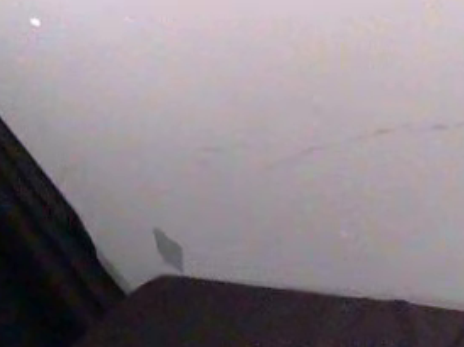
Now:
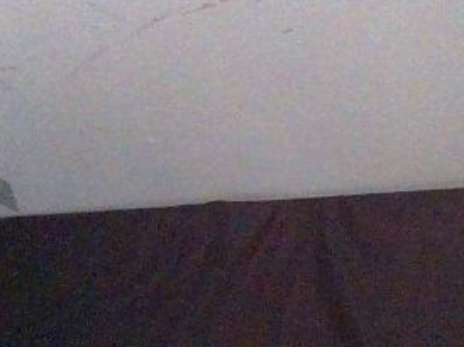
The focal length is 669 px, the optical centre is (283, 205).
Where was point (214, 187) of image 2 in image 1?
[399, 287]
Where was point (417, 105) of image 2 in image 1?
out of view
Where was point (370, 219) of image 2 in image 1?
out of view
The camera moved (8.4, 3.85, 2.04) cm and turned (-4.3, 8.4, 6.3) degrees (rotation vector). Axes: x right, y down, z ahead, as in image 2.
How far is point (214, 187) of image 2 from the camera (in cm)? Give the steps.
In image 1: (399, 287)
Lens distortion: small
Without the rotation = (399, 287) rotated by (4.3, -8.4, -6.3) degrees = (305, 228)
Parallax in x = 305 - 214 = 91 px
Pixels from centre = 305 - 283 = 22 px
Depth = (focal length * move right - pixels from centre * move ahead) / parallax = (669 * 8.4 - 22 * 2.04) / 91 = (5619.6 - 44.88) / 91 = 5574.72 / 91 = 61.3 cm
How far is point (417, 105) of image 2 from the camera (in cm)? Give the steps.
In image 1: out of view, so can't triangulate
Depth: about 43.6 cm
